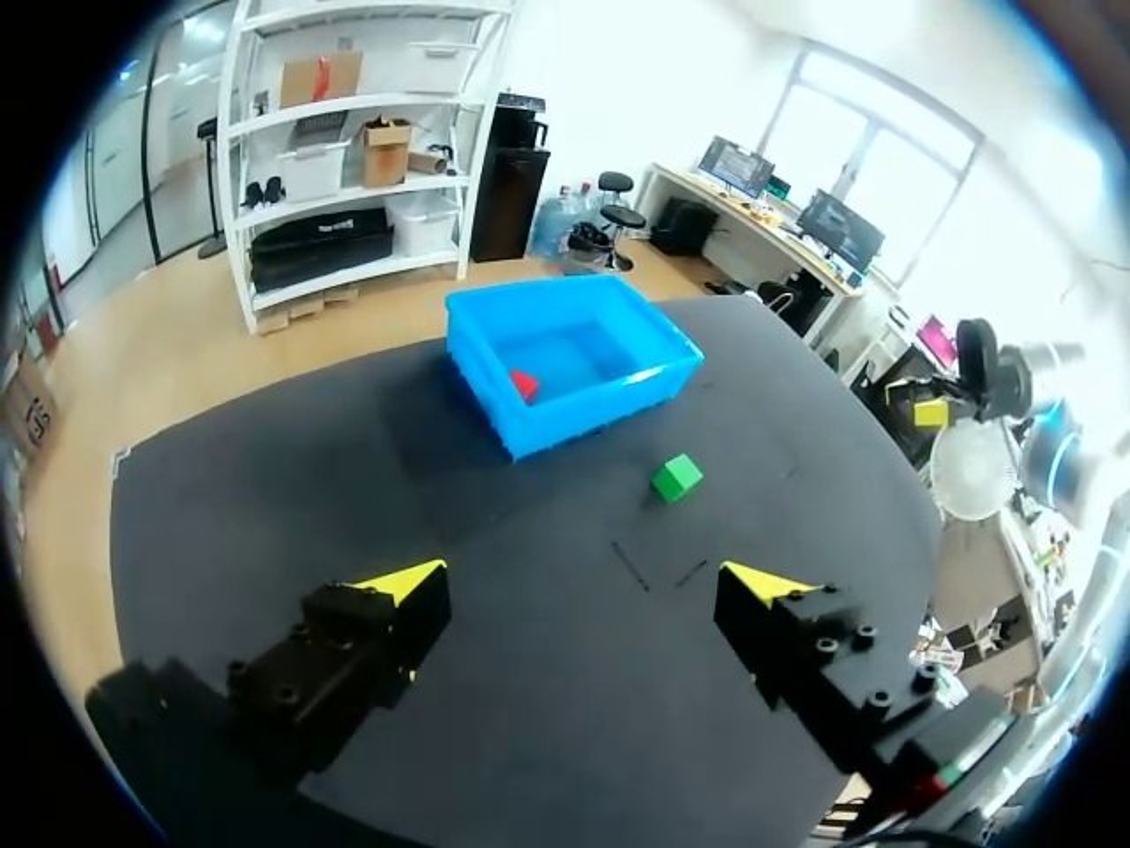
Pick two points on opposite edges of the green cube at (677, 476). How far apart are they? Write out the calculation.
Real size ≈ 4.3 cm
Edges: (658, 493), (693, 463)
Size in the image = √((693 − 658)² + (493 − 463)²) = 46 px
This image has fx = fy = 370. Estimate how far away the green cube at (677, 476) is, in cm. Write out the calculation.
Distance = focal length × real size ÷ size in the image = 370 × 4.3 ÷ 46 = 34.6 cm
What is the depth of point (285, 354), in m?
1.14
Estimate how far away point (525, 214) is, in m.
1.78
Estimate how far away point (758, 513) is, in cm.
36.0
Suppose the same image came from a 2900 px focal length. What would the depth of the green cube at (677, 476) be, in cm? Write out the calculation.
Distance = focal length × real size ÷ size in the image = 2900 × 4.3 ÷ 46 = 271.1 cm
